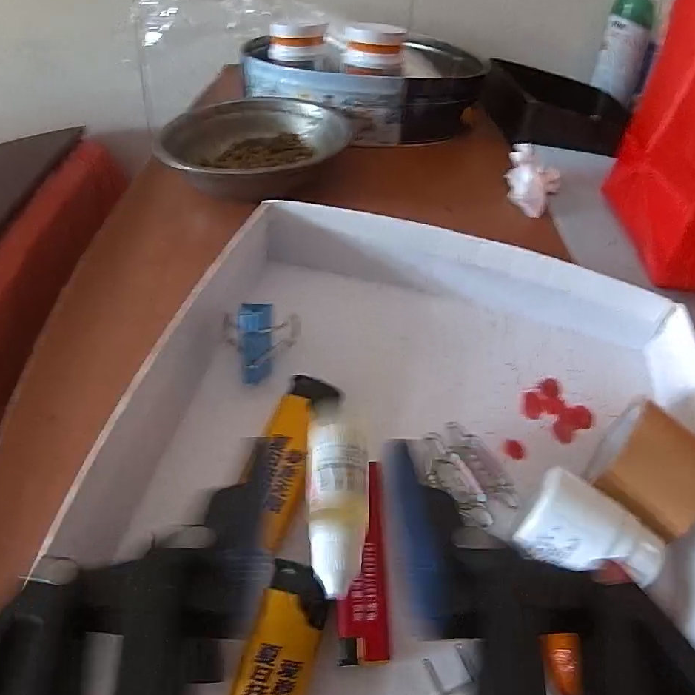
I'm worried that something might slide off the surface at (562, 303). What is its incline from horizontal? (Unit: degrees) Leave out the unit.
82
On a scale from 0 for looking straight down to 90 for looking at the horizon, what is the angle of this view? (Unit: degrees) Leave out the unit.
40
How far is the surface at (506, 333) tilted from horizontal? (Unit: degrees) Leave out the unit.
1
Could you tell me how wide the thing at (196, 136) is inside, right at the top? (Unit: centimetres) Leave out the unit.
13.6
